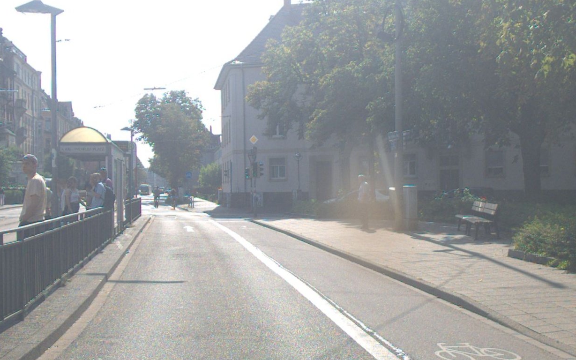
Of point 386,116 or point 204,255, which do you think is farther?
point 386,116

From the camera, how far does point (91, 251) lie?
1479cm

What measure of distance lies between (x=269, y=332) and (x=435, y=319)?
2185mm

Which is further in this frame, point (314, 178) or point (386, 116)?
point (314, 178)

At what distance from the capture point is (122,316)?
9159mm

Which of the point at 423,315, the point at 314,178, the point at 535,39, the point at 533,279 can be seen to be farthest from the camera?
the point at 314,178

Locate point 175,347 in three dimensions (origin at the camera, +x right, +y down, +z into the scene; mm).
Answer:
(-1109, 1571, 7452)

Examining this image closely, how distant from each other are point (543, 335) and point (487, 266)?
5.01 metres

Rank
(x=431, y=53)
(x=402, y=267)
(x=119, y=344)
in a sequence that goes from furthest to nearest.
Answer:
1. (x=431, y=53)
2. (x=402, y=267)
3. (x=119, y=344)

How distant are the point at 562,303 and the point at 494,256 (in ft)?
16.0

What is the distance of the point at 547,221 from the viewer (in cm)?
1500

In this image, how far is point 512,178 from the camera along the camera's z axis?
48580mm

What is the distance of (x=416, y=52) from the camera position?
28.9 metres

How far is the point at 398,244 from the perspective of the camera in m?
18.4

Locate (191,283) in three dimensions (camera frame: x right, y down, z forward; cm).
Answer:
(-154, 158, 1209)

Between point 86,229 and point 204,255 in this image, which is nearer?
point 86,229

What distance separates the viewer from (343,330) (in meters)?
8.28

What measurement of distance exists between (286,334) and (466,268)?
5.65 m

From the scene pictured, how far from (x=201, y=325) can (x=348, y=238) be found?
13177 mm

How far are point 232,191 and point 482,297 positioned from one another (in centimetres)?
4737

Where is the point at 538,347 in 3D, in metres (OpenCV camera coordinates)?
(2.53, 1.61, 7.65)

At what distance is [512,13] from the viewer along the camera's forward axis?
10.2 metres

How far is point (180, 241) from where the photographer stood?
71.5 feet
